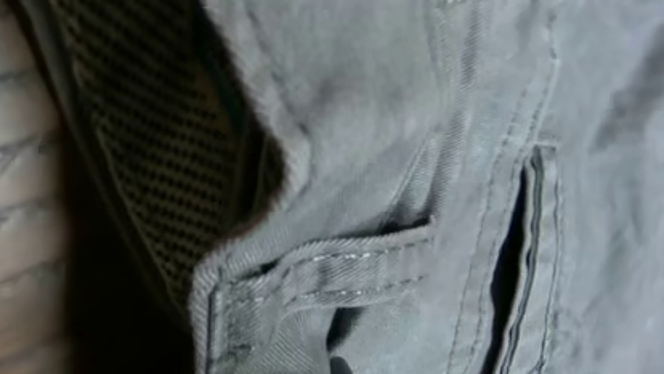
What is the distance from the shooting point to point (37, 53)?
6.1 centimetres

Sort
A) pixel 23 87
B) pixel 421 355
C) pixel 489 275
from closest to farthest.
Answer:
pixel 23 87 → pixel 421 355 → pixel 489 275

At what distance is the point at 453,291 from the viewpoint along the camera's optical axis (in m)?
0.145

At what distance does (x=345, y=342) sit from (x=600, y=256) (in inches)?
6.17

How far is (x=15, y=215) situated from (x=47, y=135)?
1.1 centimetres

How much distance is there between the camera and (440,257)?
137 millimetres

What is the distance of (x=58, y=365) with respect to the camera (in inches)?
2.68

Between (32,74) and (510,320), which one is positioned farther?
(510,320)

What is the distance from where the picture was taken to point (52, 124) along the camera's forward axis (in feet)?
0.207

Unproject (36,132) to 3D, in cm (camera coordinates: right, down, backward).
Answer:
(-3.6, -0.7, -6.2)

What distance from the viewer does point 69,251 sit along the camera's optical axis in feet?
0.220

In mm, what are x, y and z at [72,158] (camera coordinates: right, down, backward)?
(-34, -4, -66)

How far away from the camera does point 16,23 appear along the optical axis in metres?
0.058

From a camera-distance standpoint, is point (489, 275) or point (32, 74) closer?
point (32, 74)

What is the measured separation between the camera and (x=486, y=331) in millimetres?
165

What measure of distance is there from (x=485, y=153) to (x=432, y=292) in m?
0.041

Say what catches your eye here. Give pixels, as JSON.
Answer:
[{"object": "waistband", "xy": [311, 289]}]
